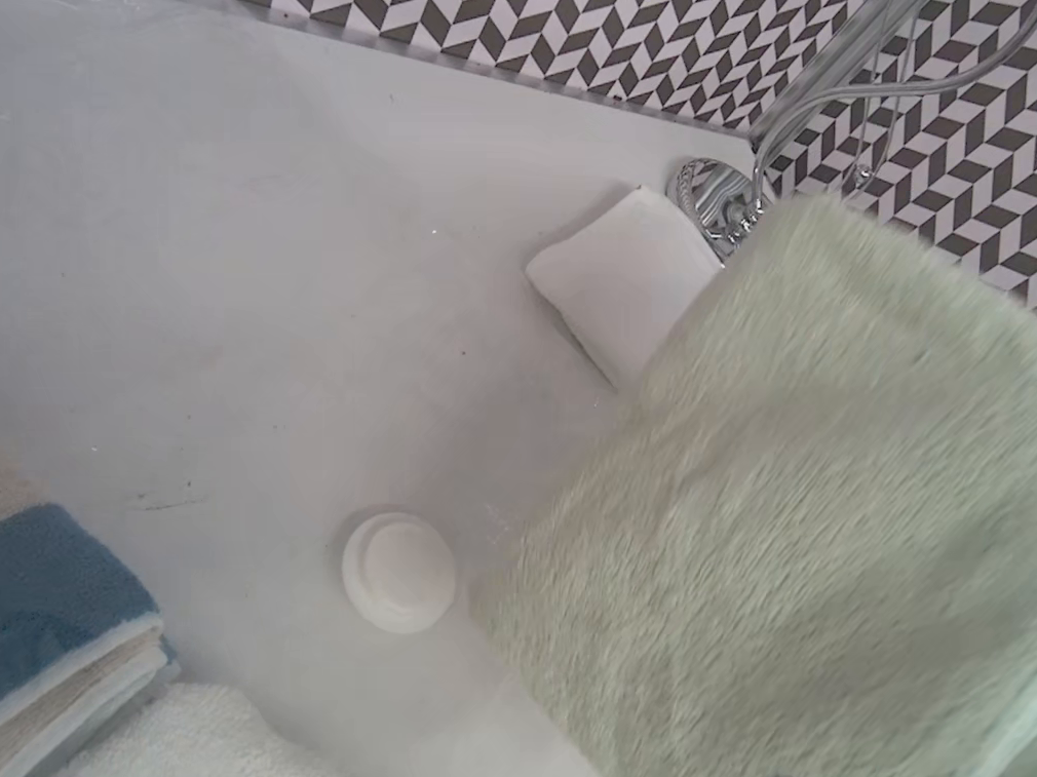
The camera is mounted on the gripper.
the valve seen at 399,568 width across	5.9 centimeters
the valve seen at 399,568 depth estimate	33.9 centimeters
